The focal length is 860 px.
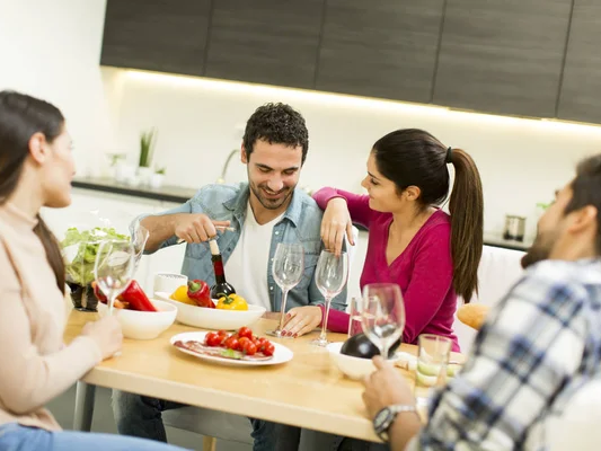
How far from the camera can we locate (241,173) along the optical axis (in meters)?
5.30

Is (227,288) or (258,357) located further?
(227,288)

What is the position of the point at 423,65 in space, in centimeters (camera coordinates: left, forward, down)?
(-67, 473, -87)

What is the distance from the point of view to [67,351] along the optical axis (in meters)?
1.57

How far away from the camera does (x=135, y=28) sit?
5.12 meters

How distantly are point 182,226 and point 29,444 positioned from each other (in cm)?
98

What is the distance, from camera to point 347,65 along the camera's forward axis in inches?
190

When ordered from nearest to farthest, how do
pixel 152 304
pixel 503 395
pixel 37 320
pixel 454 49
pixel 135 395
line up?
pixel 503 395 < pixel 37 320 < pixel 152 304 < pixel 135 395 < pixel 454 49

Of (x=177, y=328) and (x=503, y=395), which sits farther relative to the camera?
(x=177, y=328)

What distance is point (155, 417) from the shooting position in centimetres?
238

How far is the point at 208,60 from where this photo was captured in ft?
16.5

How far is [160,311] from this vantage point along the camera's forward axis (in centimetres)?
195

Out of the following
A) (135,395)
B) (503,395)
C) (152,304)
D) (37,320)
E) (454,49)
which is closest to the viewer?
(503,395)

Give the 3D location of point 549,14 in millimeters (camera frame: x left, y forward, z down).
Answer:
(-1318, 4573, -1118)

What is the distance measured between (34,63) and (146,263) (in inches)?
49.4

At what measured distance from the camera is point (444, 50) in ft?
15.4

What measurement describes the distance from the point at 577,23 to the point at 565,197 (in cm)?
344

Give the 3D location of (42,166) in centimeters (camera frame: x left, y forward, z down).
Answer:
(49, 163, -11)

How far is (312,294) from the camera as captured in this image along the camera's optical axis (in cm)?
268

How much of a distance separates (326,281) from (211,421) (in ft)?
1.72

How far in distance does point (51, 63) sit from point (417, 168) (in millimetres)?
3011

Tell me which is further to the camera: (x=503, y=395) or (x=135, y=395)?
(x=135, y=395)

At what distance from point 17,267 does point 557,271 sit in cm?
91
